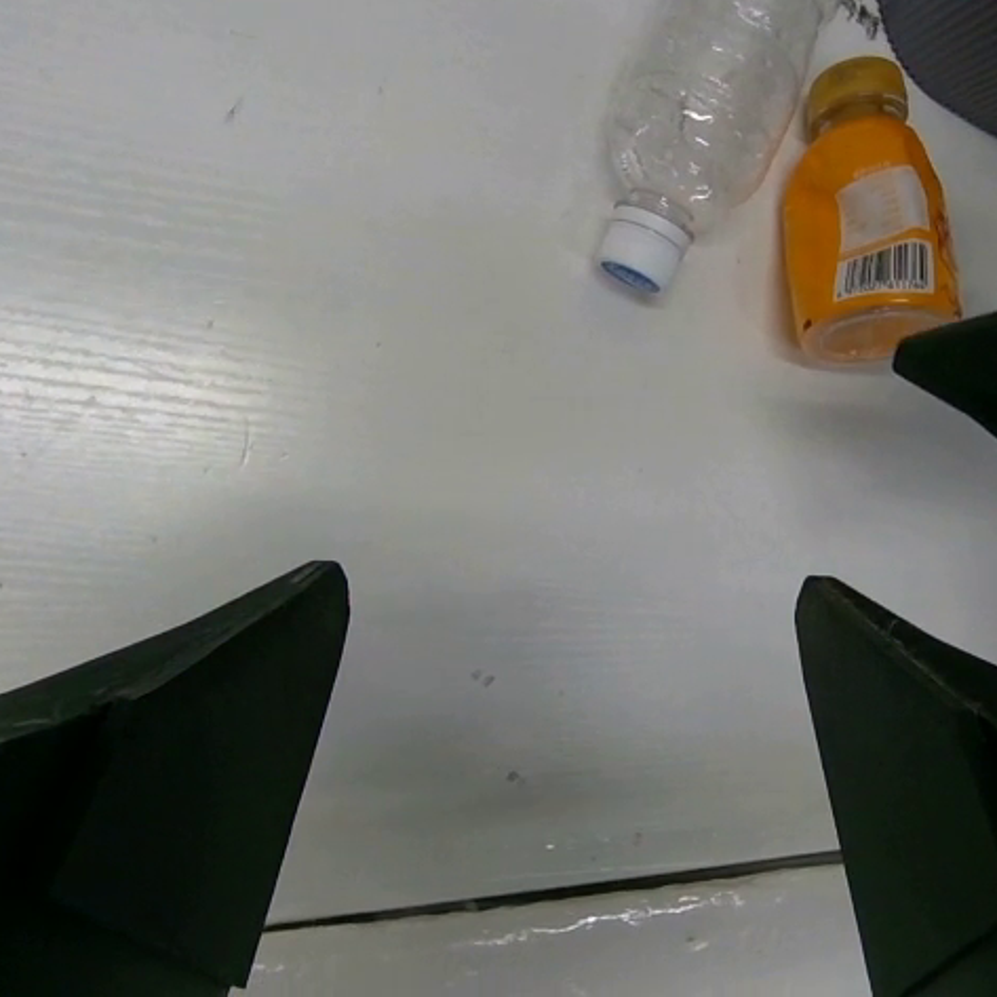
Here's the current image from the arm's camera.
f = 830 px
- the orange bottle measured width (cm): 6.1
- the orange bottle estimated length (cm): 12.0
